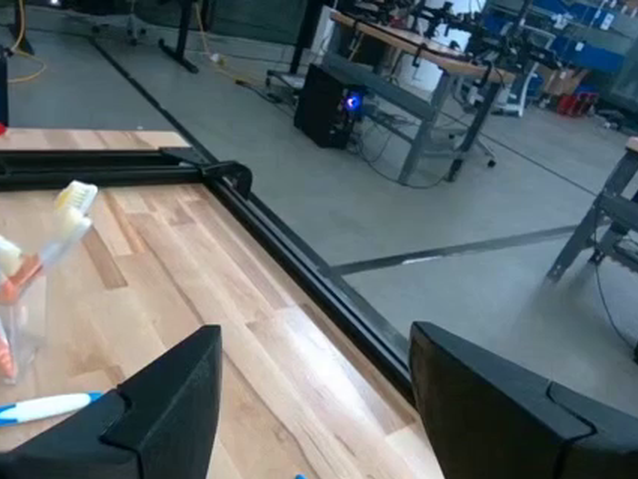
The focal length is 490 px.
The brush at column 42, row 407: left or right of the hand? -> Left.
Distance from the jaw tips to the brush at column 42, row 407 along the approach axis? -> Around 194 millimeters.
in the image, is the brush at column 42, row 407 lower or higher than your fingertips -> Lower.
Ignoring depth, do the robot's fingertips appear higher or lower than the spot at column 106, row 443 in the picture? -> Higher.
